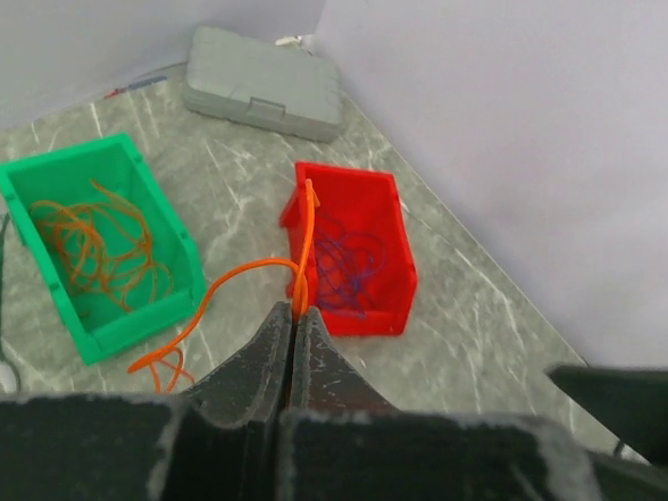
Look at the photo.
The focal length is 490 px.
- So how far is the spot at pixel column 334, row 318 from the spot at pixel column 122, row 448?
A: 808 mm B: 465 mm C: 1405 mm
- B
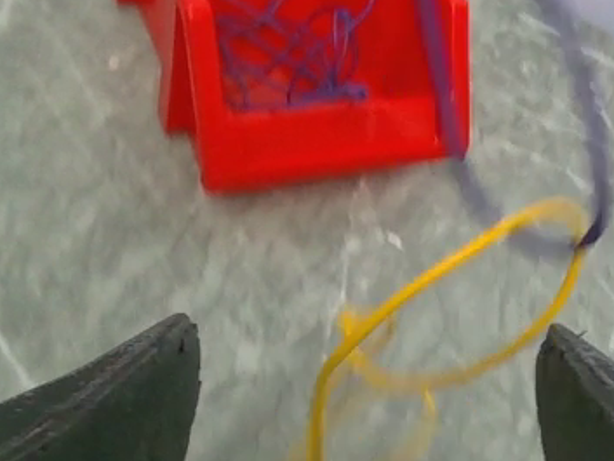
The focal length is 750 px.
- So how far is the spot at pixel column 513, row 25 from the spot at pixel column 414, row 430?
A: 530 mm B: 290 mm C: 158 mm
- B
